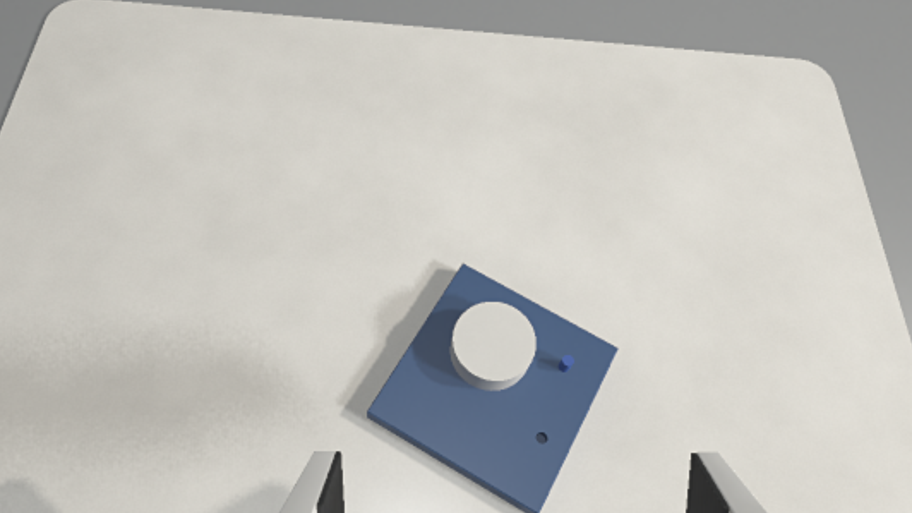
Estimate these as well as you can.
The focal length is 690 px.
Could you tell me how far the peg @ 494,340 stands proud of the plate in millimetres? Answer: 11
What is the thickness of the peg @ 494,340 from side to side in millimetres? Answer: 29
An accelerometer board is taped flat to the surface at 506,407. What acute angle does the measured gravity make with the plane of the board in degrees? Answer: 90
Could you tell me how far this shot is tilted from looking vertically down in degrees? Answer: 28
